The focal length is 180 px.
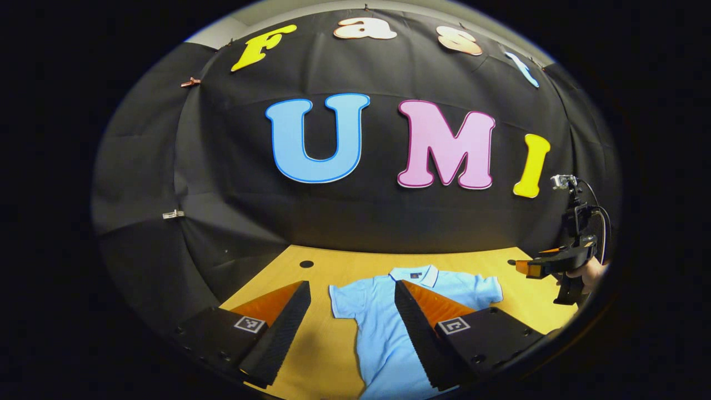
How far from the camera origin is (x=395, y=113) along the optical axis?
0.438 meters

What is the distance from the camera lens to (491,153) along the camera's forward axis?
43.2 cm

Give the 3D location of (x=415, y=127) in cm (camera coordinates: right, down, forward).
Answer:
(17.3, -25.3, 44.4)

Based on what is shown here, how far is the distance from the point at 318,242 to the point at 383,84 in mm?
675

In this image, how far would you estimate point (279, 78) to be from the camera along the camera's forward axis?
41.5 cm

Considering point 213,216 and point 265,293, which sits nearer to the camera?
point 265,293

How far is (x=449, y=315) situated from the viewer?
79 mm

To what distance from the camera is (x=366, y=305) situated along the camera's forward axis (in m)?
0.402

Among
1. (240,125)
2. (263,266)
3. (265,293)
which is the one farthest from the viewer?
(263,266)

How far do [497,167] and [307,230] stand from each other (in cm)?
74.2

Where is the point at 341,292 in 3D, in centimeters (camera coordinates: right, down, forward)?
(-3.7, 28.5, 45.6)

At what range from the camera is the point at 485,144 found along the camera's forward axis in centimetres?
42.5

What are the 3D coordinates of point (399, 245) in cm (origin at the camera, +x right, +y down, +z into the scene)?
(17.0, 17.1, 64.1)

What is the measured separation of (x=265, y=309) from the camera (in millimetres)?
90

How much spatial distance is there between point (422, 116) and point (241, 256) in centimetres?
89.7

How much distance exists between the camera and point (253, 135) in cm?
49.8

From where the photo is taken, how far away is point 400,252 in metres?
0.657

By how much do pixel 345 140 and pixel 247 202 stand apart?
45.7 cm

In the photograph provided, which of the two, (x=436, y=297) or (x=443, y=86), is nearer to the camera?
(x=436, y=297)

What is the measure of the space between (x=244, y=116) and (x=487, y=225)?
102.7 centimetres

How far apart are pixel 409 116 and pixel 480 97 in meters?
0.292

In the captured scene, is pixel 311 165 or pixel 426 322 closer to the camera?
pixel 426 322

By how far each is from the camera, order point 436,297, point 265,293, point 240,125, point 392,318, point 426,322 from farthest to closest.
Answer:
point 240,125, point 265,293, point 392,318, point 436,297, point 426,322
